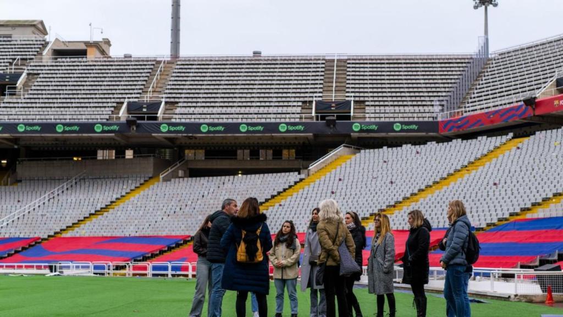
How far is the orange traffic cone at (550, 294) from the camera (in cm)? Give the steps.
Endpoints: (550, 285), (548, 304)
Physical size ≈ 35.6 cm
Size in the image = √((550 - 548)² + (304 - 285)²) = 19 px
Focal length ≈ 710 px
Depth = focal length × physical size / size in the image = 710 × 35.6 / 19 = 1330.3 cm
